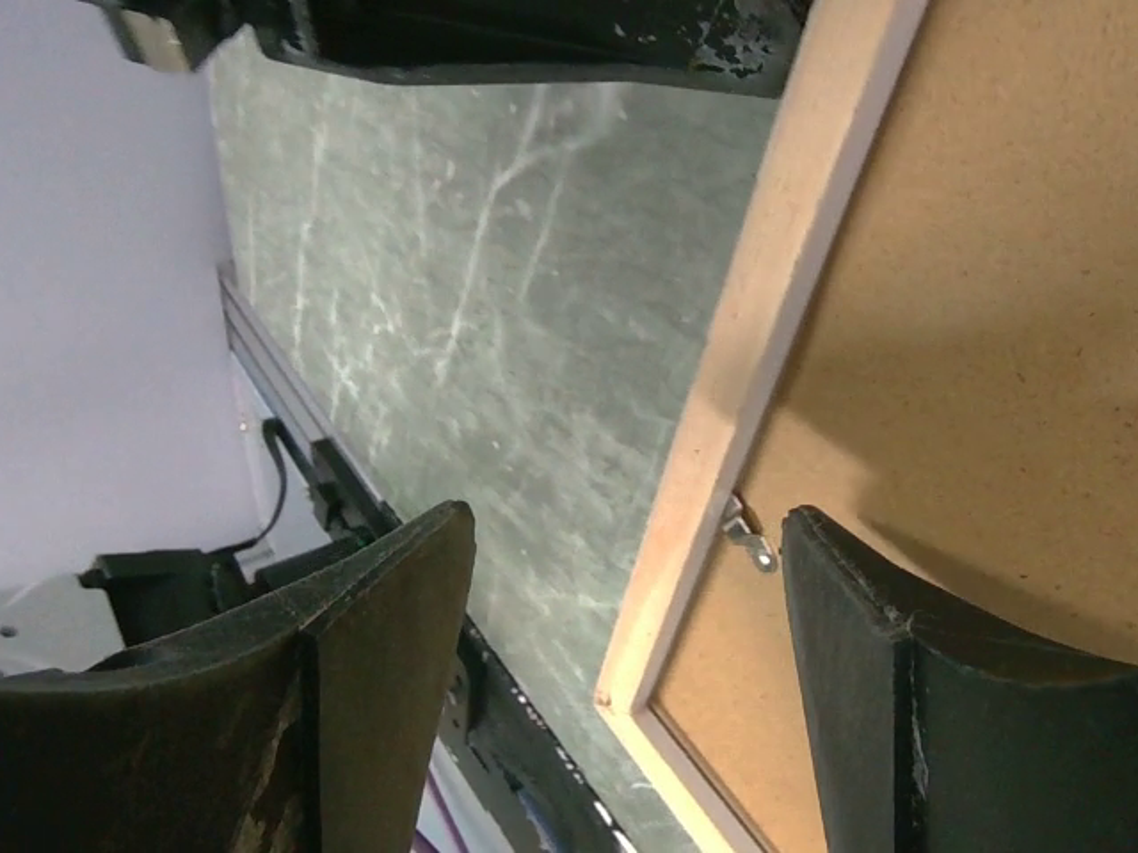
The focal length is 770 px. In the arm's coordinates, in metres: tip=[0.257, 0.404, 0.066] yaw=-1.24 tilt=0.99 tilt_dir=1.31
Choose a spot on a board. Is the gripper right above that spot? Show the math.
Board: at (1099, 267)
Spot straight below the gripper: (770, 465)
Error right in the image ≈ 0.059 m
Error up in the image ≈ 0.053 m
Image right, in the arm's axes = (cos(yaw), sin(yaw)) = (cos(-1.24), sin(-1.24)) = (0.325, -0.946)
Image up, in the arm's axes = (-sin(yaw), cos(yaw)) = (0.946, 0.325)
Move = error right · image right + error up · image up = 0.059 · (0.325, -0.946) + 0.053 · (0.946, 0.325) = (0.069, -0.039) m
New position = tip + move = (0.257, 0.404) + (0.069, -0.039) = (0.326, 0.365) m
Distance to move = √(0.069² + (-0.039)²) = 0.079 m
Lined up (within 0.02 m)? 0.079 ≥ 0.02, so no
